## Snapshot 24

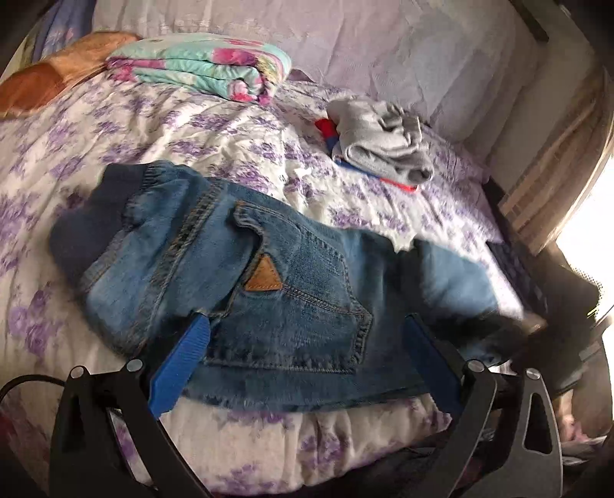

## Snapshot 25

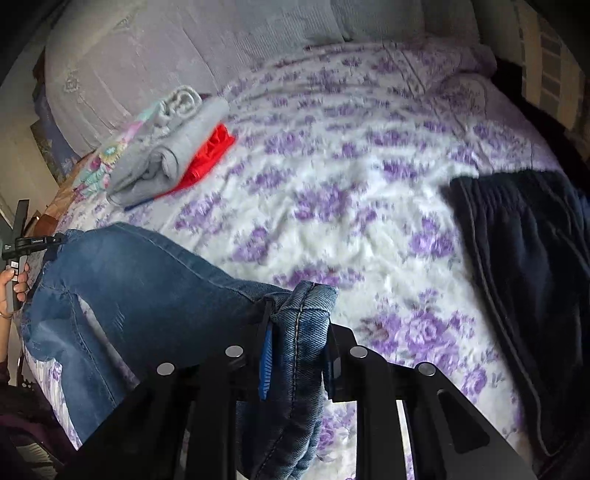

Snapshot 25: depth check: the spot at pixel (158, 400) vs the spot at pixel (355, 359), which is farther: spot at pixel (355, 359)
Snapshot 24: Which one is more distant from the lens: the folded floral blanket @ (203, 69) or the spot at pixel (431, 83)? spot at pixel (431, 83)
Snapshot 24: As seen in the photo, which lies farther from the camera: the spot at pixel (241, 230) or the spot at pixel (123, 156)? spot at pixel (123, 156)
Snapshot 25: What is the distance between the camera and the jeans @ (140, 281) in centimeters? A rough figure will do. 19
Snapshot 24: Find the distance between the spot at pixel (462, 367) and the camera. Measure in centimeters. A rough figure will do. 6
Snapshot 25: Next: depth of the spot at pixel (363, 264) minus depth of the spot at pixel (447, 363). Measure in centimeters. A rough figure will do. 6
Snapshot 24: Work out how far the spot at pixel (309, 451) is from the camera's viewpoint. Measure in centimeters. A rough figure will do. 11
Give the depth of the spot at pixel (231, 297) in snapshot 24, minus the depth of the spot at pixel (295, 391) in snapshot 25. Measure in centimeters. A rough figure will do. 3
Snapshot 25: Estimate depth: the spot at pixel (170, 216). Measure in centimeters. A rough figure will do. 27
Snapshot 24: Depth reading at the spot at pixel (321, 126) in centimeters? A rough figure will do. 48
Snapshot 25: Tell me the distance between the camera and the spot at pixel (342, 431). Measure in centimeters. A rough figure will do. 10
